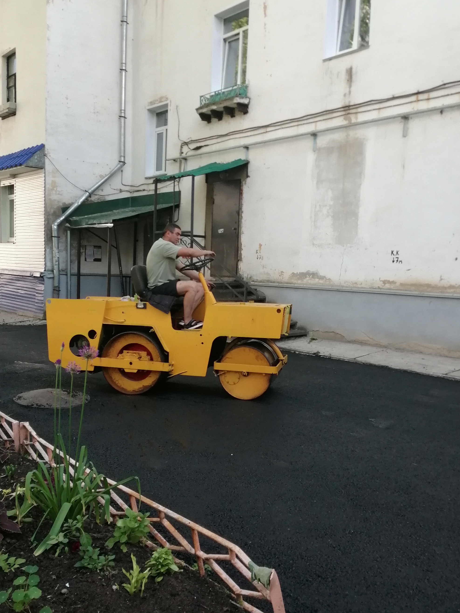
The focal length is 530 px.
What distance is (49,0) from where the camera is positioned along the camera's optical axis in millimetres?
14239

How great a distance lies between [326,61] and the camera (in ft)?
35.2

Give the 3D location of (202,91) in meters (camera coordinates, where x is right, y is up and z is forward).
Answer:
(-0.67, 5.30, 13.39)

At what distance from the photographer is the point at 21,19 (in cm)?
1526

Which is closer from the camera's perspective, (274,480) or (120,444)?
(274,480)

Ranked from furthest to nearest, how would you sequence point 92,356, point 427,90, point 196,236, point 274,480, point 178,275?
1. point 196,236
2. point 427,90
3. point 178,275
4. point 274,480
5. point 92,356

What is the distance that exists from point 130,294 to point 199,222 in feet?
12.3

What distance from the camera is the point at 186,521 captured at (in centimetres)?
250

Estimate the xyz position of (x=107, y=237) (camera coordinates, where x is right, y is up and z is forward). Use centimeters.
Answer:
(-343, 193, 1507)

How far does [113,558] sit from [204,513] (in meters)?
0.98

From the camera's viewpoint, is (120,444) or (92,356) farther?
(120,444)

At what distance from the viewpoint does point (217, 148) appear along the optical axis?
13.0 m

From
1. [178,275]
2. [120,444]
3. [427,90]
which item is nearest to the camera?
[120,444]

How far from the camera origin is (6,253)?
16.1 metres

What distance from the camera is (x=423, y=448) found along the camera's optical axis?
15.3 ft

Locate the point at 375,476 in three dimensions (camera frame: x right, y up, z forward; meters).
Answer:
(1.11, -1.29, 4.02)

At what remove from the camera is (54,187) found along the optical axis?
14.6 m

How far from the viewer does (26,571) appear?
7.57 feet

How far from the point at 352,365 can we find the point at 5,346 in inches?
246

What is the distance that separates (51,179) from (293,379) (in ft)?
33.4

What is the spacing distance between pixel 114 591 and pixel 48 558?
1.34 feet

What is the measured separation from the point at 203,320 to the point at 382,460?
8.57 ft

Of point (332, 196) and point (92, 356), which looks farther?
point (332, 196)
